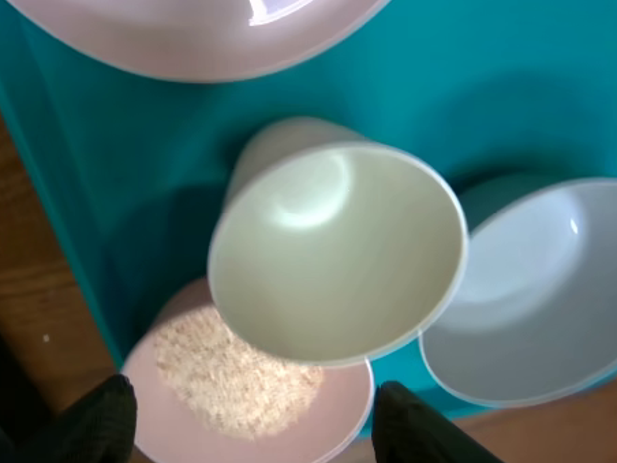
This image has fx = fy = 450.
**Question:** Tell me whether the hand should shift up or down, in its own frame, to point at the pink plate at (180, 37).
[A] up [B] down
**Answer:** [A] up

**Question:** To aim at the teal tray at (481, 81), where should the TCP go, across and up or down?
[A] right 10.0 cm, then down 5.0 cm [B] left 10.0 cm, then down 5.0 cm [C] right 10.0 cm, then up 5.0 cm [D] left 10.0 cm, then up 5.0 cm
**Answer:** [C] right 10.0 cm, then up 5.0 cm

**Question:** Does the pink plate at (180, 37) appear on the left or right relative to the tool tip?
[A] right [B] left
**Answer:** [B] left

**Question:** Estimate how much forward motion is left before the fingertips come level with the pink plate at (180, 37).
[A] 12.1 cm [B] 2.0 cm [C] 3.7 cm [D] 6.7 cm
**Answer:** [A] 12.1 cm

